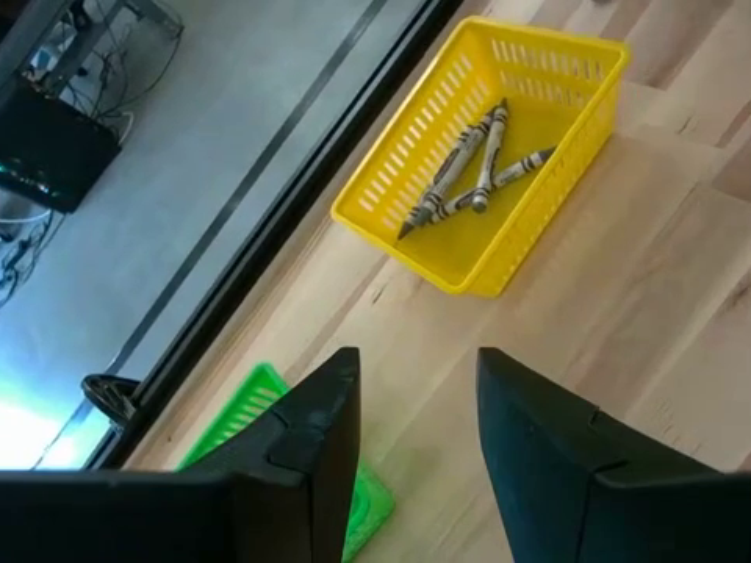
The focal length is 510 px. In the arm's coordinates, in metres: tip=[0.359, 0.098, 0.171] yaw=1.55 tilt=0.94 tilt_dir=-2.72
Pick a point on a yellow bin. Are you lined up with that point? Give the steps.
Yellow bin: pixel (538, 68)
Where the gripper would land if lowered vertically: (586, 466)
Error right in the image: about 0.021 m, after correcting for the viewing angle (in raw pixels, the point is left of the landing spot)
Error up in the image: about 0.218 m
Image right, in the arm's axes = (cos(yaw), sin(yaw)) = (cos(1.55), sin(1.55)) = (0.021, 1.000)
Image up, in the arm's axes = (-sin(yaw), cos(yaw)) = (-1.000, 0.021)
Move = error right * image right + error up * image up = 0.021 * (0.021, 1.000) + 0.218 * (-1.000, 0.021) = (-0.218, 0.026) m
Goal = tip + move = (0.359, 0.098) + (-0.218, 0.026) = (0.141, 0.124) m
Length of the move = sqrt((-0.218)^2 + 0.026^2) = 0.220 m
Lined up (within 0.02 m)? 0.220 >= 0.02, so no
